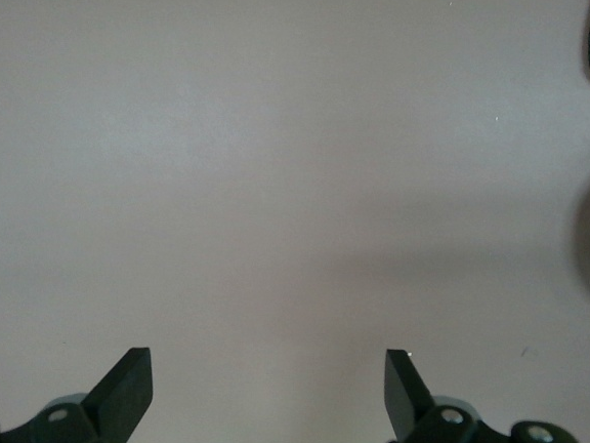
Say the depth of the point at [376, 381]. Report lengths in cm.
65.9 centimeters

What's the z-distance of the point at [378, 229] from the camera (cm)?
62.1 centimeters

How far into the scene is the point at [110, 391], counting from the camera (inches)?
4.6 inches

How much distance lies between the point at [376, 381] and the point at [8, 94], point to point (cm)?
73.8 centimeters

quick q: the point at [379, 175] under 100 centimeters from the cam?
Yep

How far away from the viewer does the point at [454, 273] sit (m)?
0.630 meters

